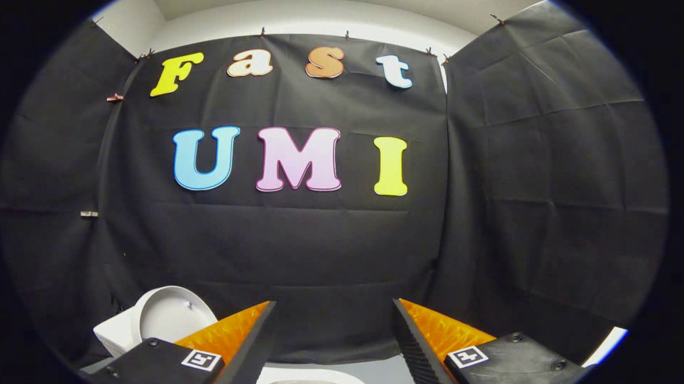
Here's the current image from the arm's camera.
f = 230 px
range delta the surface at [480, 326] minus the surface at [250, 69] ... -21.7 centimetres
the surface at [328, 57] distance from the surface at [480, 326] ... 169.1 centimetres
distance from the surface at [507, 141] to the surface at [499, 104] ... 21.4 centimetres
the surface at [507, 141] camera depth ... 75.1 centimetres
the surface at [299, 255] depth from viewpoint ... 89.5 centimetres
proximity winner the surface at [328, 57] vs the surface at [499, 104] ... The surface at [499, 104]
